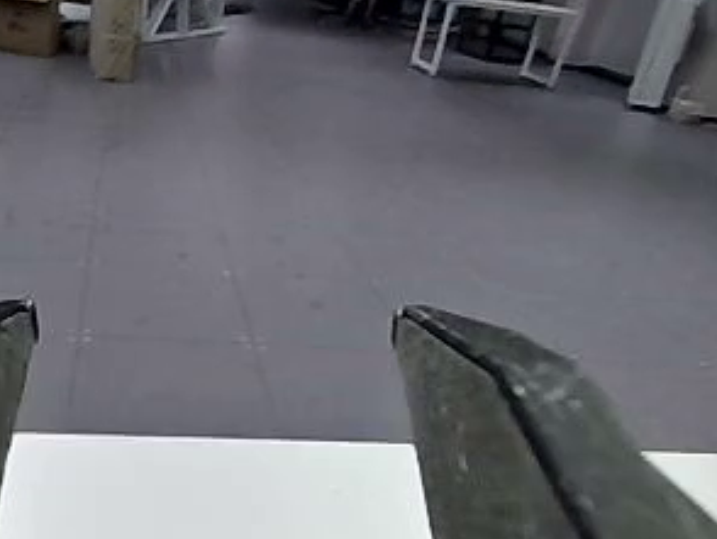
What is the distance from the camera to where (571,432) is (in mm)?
69

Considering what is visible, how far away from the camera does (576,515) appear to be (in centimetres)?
6.1

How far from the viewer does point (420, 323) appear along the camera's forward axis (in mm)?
96

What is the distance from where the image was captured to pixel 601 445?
0.225 ft

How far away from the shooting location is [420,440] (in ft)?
0.32

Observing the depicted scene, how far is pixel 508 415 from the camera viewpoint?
7.1 centimetres
